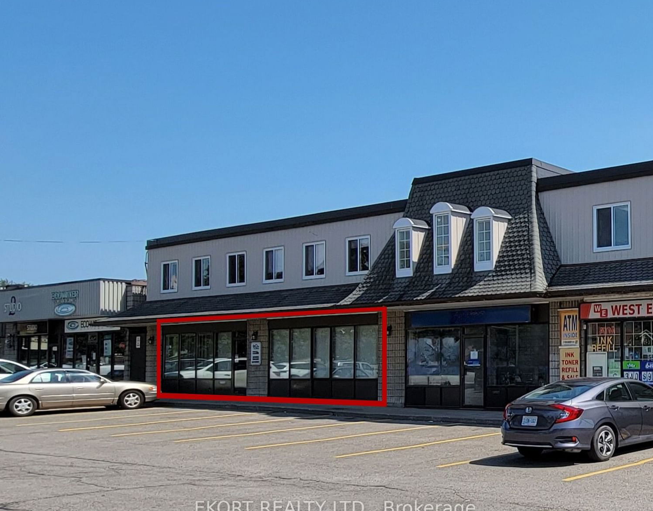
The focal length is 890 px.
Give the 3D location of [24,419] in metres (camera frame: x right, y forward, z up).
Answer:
(-8.16, 24.03, -4.44)

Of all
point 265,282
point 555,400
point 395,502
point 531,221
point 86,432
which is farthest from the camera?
point 265,282

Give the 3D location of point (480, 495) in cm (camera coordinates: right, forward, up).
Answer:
(188, 1082, -294)

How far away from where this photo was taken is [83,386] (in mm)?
26170

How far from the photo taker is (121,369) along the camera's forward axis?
123ft

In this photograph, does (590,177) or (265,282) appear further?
(265,282)

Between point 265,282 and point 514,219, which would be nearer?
point 514,219

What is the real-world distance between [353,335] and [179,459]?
44.5 feet

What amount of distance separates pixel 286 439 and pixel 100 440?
3.82m

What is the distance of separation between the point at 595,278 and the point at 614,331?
139 centimetres

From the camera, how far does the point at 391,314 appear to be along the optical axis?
26625mm

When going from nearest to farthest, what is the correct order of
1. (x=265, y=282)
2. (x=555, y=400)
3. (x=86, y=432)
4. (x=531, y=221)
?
(x=555, y=400)
(x=86, y=432)
(x=531, y=221)
(x=265, y=282)

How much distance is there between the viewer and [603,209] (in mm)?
22876

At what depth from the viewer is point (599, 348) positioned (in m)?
22.0

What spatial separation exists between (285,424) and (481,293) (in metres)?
6.07

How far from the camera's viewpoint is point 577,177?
2336 cm

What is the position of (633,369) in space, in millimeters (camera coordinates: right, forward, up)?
(7430, 21374, -2761)

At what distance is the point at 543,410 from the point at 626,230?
1004cm

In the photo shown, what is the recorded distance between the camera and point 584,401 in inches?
546

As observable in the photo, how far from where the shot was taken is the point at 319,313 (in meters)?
27.8

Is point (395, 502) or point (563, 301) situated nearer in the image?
point (395, 502)

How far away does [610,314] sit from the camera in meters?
21.7

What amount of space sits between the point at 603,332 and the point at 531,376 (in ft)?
7.82
